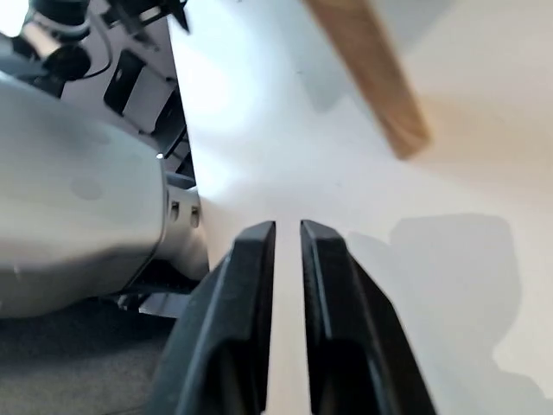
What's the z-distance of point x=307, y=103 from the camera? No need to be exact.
21 centimetres
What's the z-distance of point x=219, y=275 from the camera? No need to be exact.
7 centimetres
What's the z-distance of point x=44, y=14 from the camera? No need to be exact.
28 centimetres
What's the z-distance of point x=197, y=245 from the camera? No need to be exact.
30 centimetres
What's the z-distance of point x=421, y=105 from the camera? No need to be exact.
14 centimetres
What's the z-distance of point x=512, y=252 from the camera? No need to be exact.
10 centimetres
